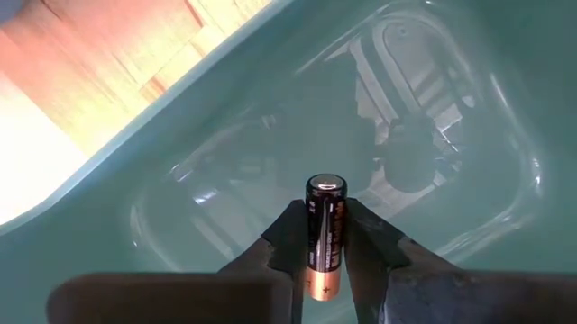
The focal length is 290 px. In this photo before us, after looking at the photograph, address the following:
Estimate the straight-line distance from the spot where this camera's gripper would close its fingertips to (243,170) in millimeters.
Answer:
44

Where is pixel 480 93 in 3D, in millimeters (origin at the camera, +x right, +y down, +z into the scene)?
(74, -28, 114)

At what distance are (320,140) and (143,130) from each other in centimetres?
6.8

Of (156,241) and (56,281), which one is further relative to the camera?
(156,241)

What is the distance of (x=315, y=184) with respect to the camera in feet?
0.308

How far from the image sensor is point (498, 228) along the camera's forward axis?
12.8 centimetres

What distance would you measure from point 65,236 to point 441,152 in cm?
15.2

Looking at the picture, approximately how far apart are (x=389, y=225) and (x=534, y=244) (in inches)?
3.12

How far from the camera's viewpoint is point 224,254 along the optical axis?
0.147 metres

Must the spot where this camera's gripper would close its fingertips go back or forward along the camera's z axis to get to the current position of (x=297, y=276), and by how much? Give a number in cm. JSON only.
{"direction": "back", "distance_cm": 3.9}

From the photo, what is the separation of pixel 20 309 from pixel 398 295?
0.118 m

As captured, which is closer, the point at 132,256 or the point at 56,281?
the point at 56,281

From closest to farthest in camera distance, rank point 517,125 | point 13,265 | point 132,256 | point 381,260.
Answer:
point 381,260
point 13,265
point 517,125
point 132,256

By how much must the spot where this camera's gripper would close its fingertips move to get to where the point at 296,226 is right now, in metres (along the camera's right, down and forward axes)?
(-0.009, -0.001, -0.026)

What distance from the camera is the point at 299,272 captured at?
0.241 ft

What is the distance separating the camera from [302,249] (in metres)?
0.079

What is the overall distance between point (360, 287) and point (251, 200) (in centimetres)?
7.2

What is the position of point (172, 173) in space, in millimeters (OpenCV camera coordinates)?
(-55, 4, 136)

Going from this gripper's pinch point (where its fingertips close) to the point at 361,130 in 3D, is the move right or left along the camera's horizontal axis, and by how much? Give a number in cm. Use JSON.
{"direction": "right", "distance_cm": 1.9}

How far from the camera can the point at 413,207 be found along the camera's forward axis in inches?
5.17

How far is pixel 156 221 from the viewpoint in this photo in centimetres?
14.4

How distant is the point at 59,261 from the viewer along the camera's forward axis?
0.108 metres

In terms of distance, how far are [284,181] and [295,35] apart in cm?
6.1

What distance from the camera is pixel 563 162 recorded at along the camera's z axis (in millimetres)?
109

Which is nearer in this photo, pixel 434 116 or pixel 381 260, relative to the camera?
pixel 381 260

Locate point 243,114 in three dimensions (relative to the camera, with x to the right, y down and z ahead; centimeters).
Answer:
(-2.0, -2.1, 12.5)

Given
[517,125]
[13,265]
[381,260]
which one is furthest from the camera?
[517,125]
